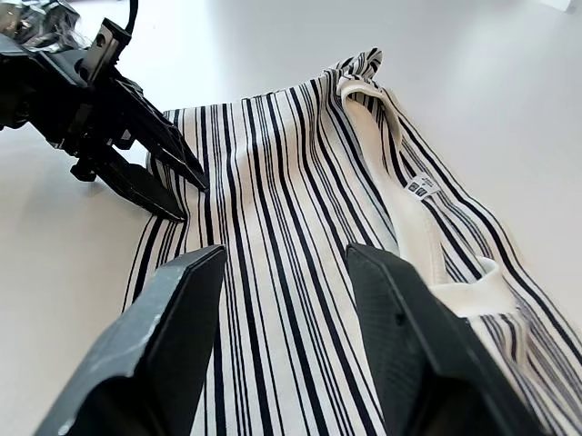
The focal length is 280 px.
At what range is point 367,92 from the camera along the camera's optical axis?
230 millimetres

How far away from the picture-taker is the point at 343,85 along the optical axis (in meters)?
0.235

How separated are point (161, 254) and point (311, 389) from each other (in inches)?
4.58

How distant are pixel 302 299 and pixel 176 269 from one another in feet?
0.297

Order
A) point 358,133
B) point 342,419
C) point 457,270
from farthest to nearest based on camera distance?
point 358,133, point 457,270, point 342,419

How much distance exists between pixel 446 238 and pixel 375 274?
4.86 inches

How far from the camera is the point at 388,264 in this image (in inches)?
2.90

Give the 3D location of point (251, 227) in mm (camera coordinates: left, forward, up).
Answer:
(26, 182, 4)

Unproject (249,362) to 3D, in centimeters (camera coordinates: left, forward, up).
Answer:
(2.0, 13.3, -6.2)

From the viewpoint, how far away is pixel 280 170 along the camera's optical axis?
0.688 feet

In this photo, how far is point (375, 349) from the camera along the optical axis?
7.8 centimetres

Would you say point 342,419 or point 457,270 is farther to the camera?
point 457,270

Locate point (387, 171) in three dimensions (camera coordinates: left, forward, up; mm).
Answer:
(-73, 208, 47)

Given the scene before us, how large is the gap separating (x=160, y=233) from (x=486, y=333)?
0.631ft

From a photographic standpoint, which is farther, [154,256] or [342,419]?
[154,256]

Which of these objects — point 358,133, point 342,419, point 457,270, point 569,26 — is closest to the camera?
point 342,419

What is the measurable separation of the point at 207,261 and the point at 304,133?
0.174 metres

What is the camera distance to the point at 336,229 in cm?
17.9

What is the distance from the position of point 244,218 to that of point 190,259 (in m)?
0.107

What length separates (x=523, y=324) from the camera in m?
0.137

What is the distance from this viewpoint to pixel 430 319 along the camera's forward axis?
59 mm

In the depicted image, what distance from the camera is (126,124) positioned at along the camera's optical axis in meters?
0.183
